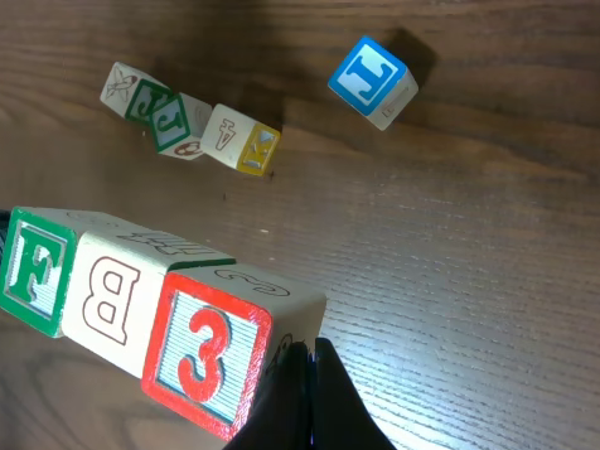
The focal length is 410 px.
### Should the jaws be shifted right to match up with the pale block at pixel (237, 310)? Yes or no?
no

### Is the robot's tool lined up with the green-faced cube at pixel (179, 119), allowing 0.04 m of error? Yes or no?
no

### Would the green-faced cube at pixel (179, 119) remain out ahead of the end effector after it moves 0.4 m forward? Yes or no?
no

